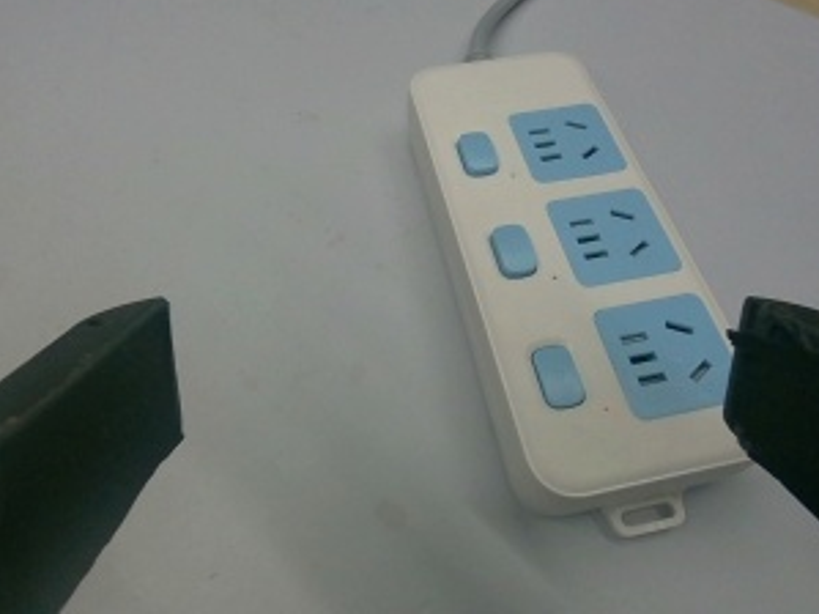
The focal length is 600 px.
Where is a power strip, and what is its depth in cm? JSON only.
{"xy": [590, 313], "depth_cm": 17.5}
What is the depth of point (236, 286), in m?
0.215
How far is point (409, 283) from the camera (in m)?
0.216
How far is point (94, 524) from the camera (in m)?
0.073
